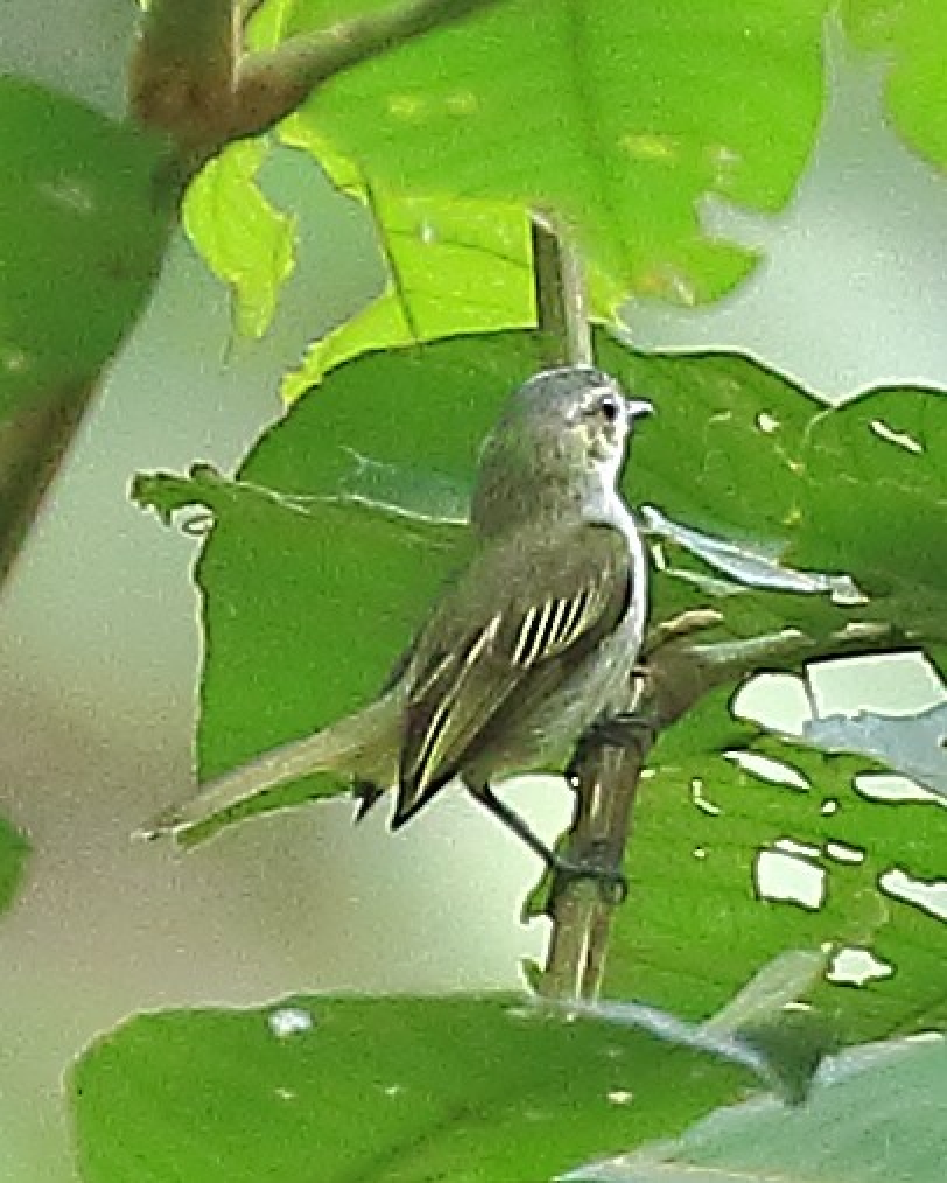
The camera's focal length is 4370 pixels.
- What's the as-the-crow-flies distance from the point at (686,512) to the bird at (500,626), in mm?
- I'd say 39 mm.
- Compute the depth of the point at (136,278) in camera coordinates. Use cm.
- The camera is 45.6 cm from the point at (136,278).
